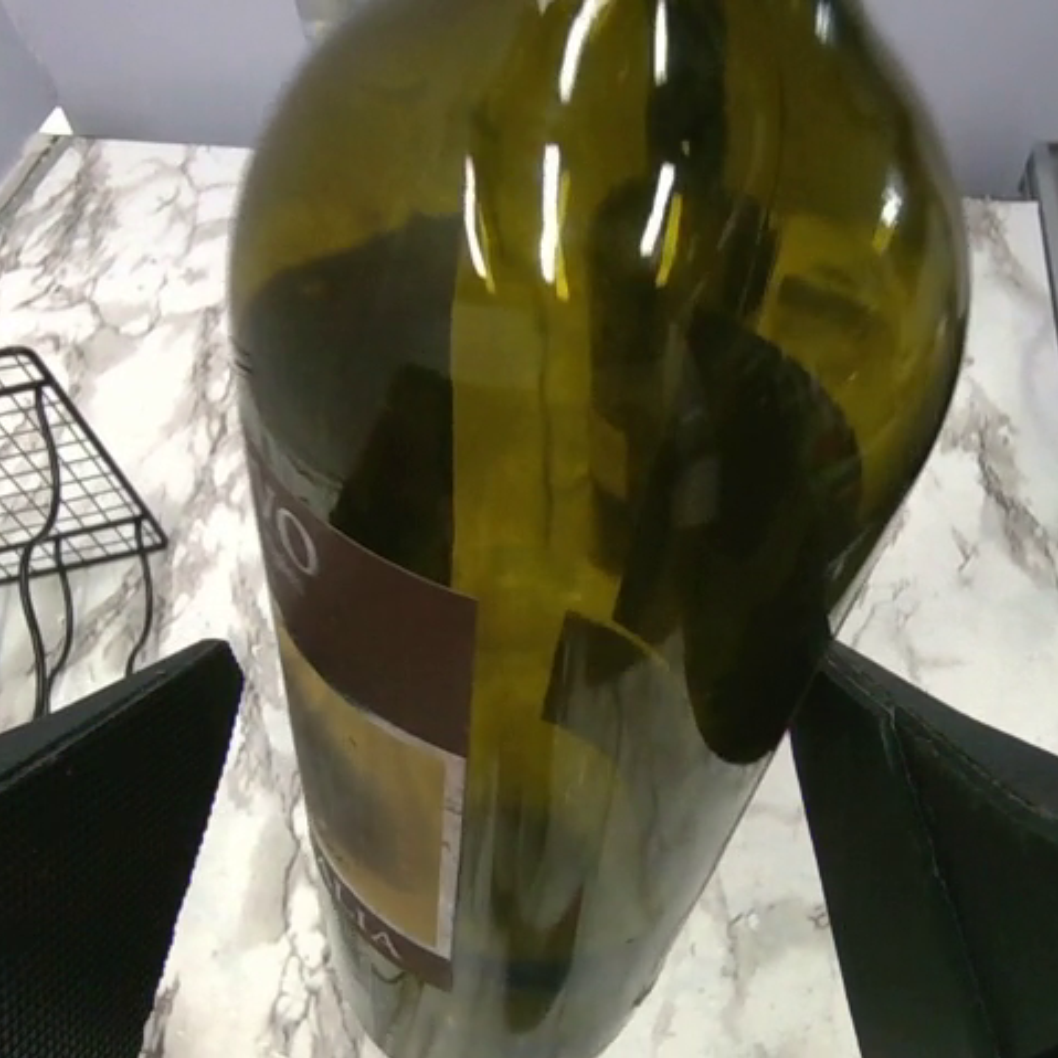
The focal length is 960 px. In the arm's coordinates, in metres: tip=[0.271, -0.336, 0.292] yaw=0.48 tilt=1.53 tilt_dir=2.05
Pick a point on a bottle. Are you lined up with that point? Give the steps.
Bottle: pixel (601, 277)
Spot straight below the gripper: (507, 662)
Error right in the image ≈ 0.017 m
Error up in the image ≈ -0.015 m, after correcting for the viewing angle (in raw pixels, the point is above the landing spot)
Image right, in the arm's axes = (cos(yaw), sin(yaw)) = (cos(0.48), sin(0.48)) = (0.887, 0.462)
Image up, in the arm's axes = (-sin(yaw), cos(yaw)) = (-0.462, 0.887)
Move = error right × image right + error up × image up = 0.017 × (0.887, 0.462) + (-0.015) × (-0.462, 0.887) = (0.022, -0.005) m
Target = tip + move = (0.271, -0.336) + (0.022, -0.005) = (0.293, -0.341) m
Distance to move = √(0.022² + (-0.005)²) = 0.023 m
Lined up (within 0.02 m)? 0.023 ≥ 0.02, so no
